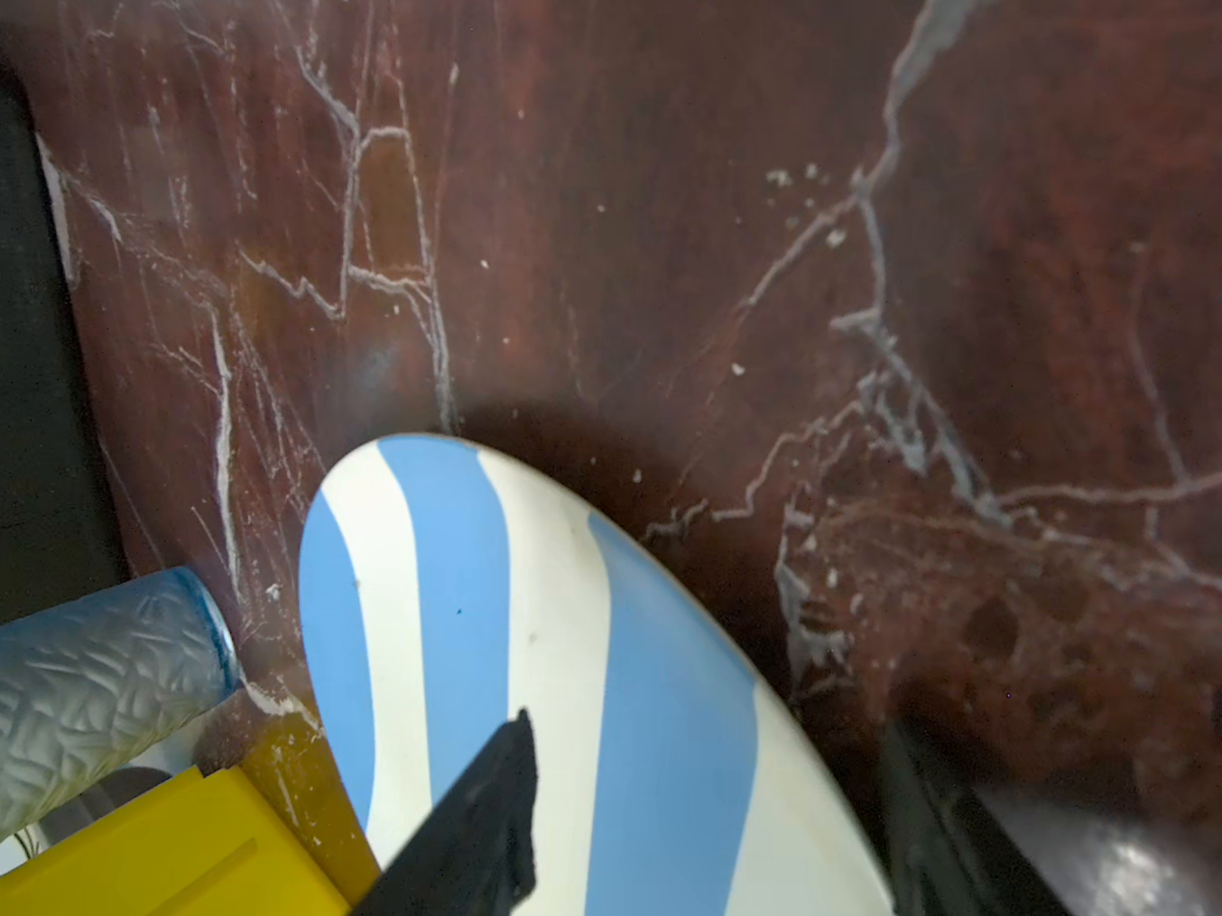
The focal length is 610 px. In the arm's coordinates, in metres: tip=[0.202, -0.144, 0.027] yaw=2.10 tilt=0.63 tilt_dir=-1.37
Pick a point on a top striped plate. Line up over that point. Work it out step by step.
Top striped plate: at (486, 605)
Spot straight below the gripper: (731, 706)
Gap right in the image ≈ -0.070 m
Gap up in the image ≈ -0.008 m, after correcting for the viewing angle (in raw pixels, the point is above the landing spot)
Image right, in the arm's axes = (cos(yaw), sin(yaw)) = (cos(2.10), sin(2.10)) = (-0.505, 0.863)
Image up, in the arm's axes = (-sin(yaw), cos(yaw)) = (-0.863, -0.505)
Move = gap right * image right + gap up * image up = -0.070 * (-0.505, 0.863) + (-0.008) * (-0.863, -0.505) = (0.042, -0.056) m
Goal = tip + move = (0.202, -0.144) + (0.042, -0.056) = (0.244, -0.200) m
Distance to move = sqrt(0.042^2 + (-0.056)^2) = 0.070 m
Already lined up (within 0.02 m)? 0.070 >= 0.02, so no
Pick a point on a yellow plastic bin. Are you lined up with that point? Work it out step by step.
Yellow plastic bin: at (190, 875)
Spot straight below the gripper: (731, 706)
Gap right in the image ≈ -0.275 m
Gap up in the image ≈ -0.202 m
Image right, in the arm's axes = (cos(yaw), sin(yaw)) = (cos(2.10), sin(2.10)) = (-0.505, 0.863)
Image up, in the arm's axes = (-sin(yaw), cos(yaw)) = (-0.863, -0.505)
Move = gap right * image right + gap up * image up = -0.275 * (-0.505, 0.863) + (-0.202) * (-0.863, -0.505) = (0.313, -0.135) m
Goal = tip + move = (0.202, -0.144) + (0.313, -0.135) = (0.515, -0.279) m
Distance to move = sqrt(0.313^2 + (-0.135)^2) = 0.341 m
Lined up (within 0.02 m)? 0.341 >= 0.02, so no
